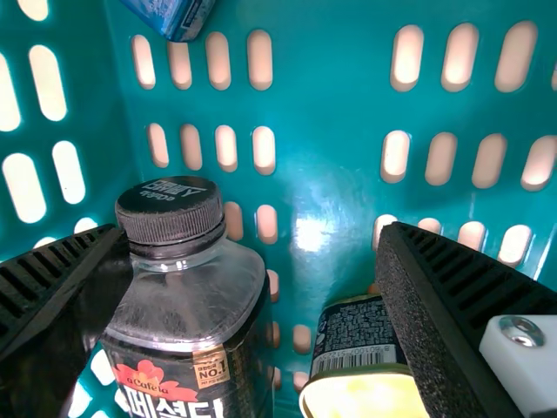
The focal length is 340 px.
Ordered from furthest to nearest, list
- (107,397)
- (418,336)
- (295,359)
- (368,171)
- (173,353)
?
(295,359), (107,397), (368,171), (173,353), (418,336)

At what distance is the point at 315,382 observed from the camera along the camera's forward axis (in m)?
0.132

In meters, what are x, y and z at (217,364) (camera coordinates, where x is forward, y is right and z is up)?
(0.125, -0.023, -0.059)

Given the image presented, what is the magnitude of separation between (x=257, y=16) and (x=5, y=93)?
0.091 meters

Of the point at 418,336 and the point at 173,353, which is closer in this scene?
the point at 418,336

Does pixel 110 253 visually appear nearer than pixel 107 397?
Yes

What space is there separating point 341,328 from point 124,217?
10.3 cm

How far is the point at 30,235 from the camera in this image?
4.93 inches

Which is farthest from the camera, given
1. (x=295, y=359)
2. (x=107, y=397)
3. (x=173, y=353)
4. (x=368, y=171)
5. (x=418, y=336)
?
(x=295, y=359)

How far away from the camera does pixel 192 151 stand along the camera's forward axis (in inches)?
6.27

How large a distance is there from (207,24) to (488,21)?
101 millimetres

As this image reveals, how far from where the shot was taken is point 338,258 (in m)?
0.166

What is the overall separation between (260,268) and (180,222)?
0.050 m

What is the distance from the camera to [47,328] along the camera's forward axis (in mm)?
71

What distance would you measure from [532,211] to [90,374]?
0.211 metres

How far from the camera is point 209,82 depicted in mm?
144

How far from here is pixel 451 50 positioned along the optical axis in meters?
0.119

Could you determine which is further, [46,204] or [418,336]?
[46,204]

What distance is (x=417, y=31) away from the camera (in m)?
0.119

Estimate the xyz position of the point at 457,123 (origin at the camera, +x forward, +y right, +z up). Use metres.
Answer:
(0.129, 0.068, 0.031)

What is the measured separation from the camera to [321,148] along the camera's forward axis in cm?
14.5

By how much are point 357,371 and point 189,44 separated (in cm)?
14.5

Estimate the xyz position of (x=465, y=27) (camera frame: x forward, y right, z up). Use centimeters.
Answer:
(11.5, 6.4, 6.1)
